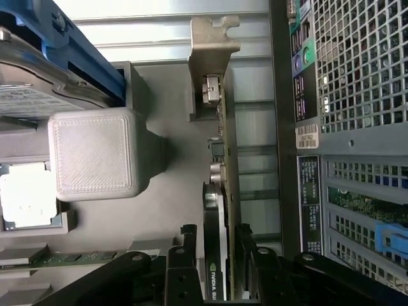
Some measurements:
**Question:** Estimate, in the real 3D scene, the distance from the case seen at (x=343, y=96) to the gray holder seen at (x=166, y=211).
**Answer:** 159mm

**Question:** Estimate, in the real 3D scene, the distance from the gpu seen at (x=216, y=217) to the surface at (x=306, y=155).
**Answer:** 100mm

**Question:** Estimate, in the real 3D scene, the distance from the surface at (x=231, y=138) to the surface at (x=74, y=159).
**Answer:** 156mm

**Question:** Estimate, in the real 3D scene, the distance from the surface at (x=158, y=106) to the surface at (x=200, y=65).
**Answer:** 108mm

